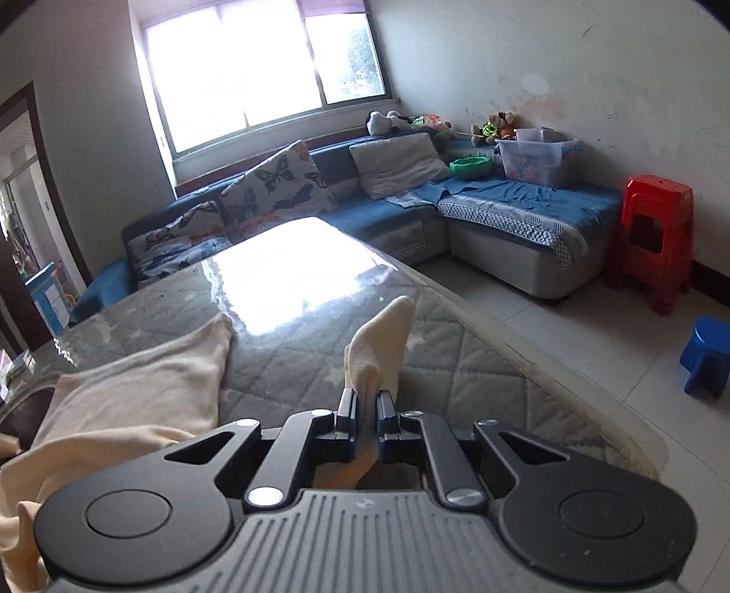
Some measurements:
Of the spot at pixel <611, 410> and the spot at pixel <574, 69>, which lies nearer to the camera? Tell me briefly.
That would be the spot at pixel <611, 410>.

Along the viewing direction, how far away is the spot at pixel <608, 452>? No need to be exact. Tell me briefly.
0.14 metres or so.

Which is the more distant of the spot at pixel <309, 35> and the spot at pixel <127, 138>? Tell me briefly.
The spot at pixel <309, 35> is deeper.

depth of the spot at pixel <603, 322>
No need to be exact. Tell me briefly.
The camera is 1.15 metres from the spot at pixel <603, 322>.

